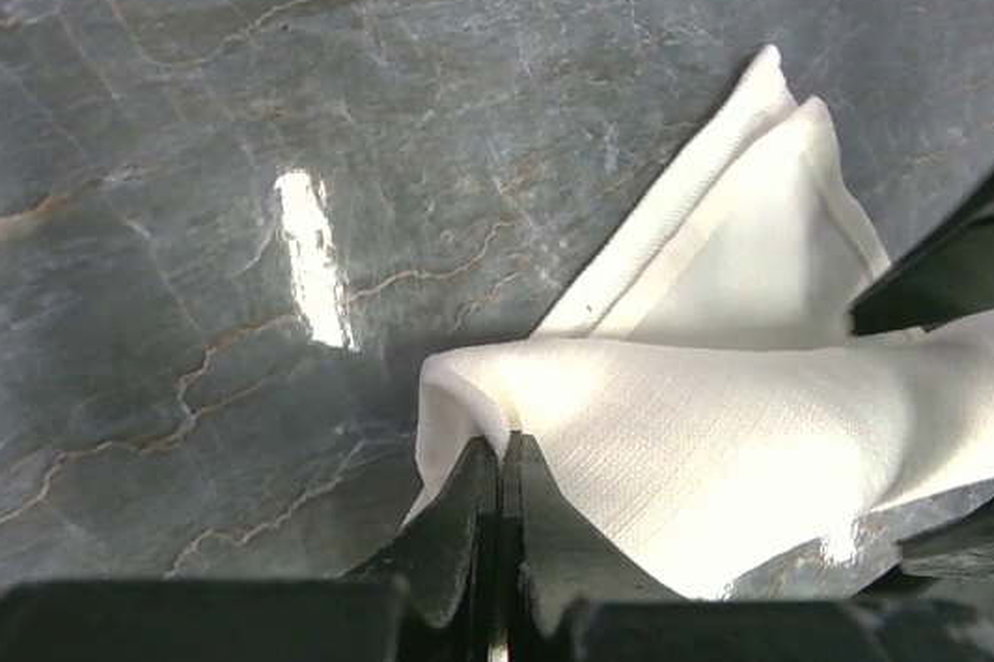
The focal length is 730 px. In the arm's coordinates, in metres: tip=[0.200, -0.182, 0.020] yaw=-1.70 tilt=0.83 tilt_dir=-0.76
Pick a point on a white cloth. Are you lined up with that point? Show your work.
White cloth: at (709, 414)
Spot straight below the gripper: (467, 433)
Offset right in the image ≈ 0.047 m
Offset up in the image ≈ 0.002 m
Image right, in the arm's axes = (cos(yaw), sin(yaw)) = (cos(-1.70), sin(-1.70)) = (-0.129, -0.992)
Image up, in the arm's axes = (-sin(yaw), cos(yaw)) = (0.992, -0.129)
Move = offset right × image right + offset up × image up = 0.047 × (-0.129, -0.992) + 0.002 × (0.992, -0.129) = (-0.004, -0.047) m
Target = tip + move = (0.200, -0.182) + (-0.004, -0.047) = (0.196, -0.229) m
Length of the move = √((-0.004)² + (-0.047)²) = 0.047 m
Lined up (within 0.02 m)? 0.047 ≥ 0.02, so no
